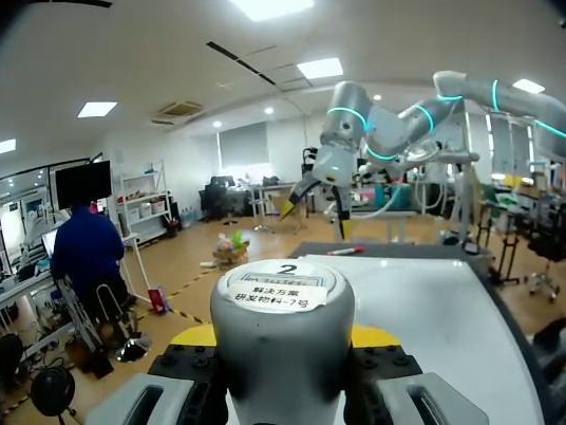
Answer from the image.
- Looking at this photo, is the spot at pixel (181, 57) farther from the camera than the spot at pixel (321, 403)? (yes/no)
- Yes
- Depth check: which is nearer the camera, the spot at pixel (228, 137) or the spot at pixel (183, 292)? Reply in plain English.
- Of the spot at pixel (183, 292) and the spot at pixel (228, 137), the one nearer the lens is the spot at pixel (183, 292).
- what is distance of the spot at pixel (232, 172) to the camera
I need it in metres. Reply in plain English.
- From where the picture was taken, the spot at pixel (232, 172) is about 5.77 meters away.
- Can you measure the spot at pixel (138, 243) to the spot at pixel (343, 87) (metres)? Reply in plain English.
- Measured in 3D, the distance from the spot at pixel (138, 243) to the spot at pixel (343, 87) is 4.78 meters.
